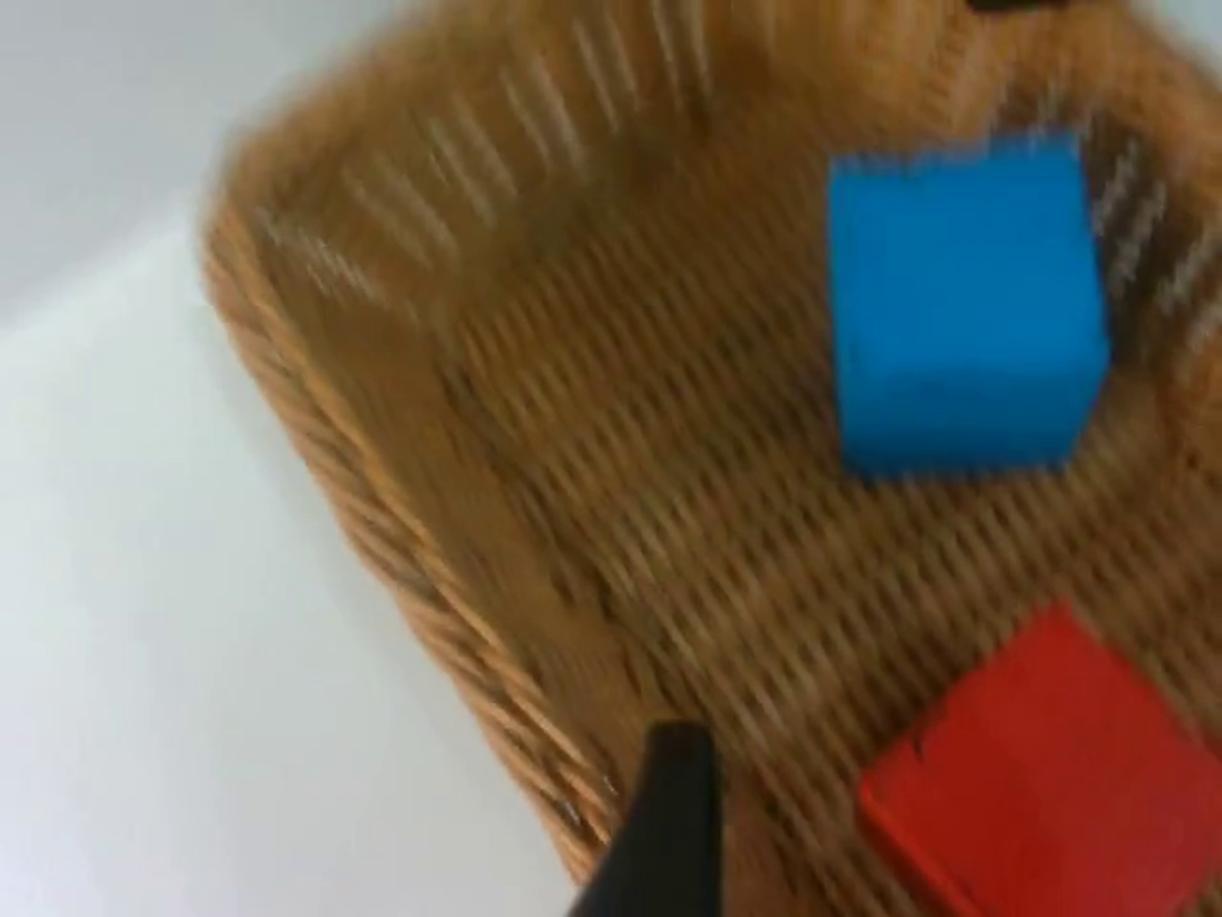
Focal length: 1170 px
Q: Suppose the wrist-camera picture is spun 180 degrees. Of the blue cube at (969, 314) or the red cube at (1051, 793), which ends up closer to the image's top?
A. the blue cube
B. the red cube
A: B
Q: Suppose the lens faces south horizontally: is the red cube at (1051, 793) more to the west or east of the image centre?
A. west
B. east
A: A
Q: The red cube at (1051, 793) would end up on which side, left or right, if the picture were turned through 180°?
A. left
B. right
A: A
Q: If this photo were flipped upside down, would the red cube at (1051, 793) appear below the blue cube at (969, 314)?
A. no
B. yes
A: A
